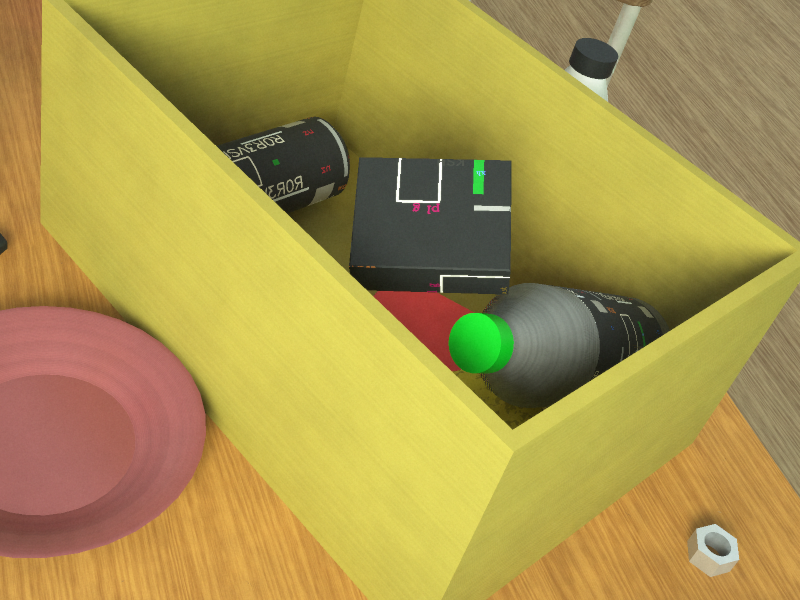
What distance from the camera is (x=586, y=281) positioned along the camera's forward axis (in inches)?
28.46

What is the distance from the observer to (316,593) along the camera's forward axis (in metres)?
0.57

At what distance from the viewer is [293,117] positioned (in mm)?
820

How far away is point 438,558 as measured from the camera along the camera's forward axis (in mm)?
511

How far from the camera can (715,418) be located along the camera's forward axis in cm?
73.7

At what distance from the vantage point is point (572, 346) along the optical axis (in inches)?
21.83

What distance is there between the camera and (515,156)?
2.398 feet

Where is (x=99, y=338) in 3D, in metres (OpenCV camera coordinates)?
(-0.179, 0.023, 0.638)

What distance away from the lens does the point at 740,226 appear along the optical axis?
621mm

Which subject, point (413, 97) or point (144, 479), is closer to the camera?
point (144, 479)

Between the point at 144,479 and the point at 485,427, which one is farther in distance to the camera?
the point at 144,479

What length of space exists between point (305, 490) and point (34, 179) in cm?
32.4

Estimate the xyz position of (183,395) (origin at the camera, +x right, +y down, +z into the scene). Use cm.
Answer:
(-12.5, 5.5, 61.8)

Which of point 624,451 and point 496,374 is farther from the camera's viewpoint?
point 624,451

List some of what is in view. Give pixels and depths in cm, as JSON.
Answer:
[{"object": "bottle", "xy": [550, 340], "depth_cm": 54.9}, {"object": "nut", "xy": [716, 542], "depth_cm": 65.0}]

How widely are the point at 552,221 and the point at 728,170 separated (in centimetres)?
203.4

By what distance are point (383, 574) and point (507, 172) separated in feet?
0.73

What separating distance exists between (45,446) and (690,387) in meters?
0.36
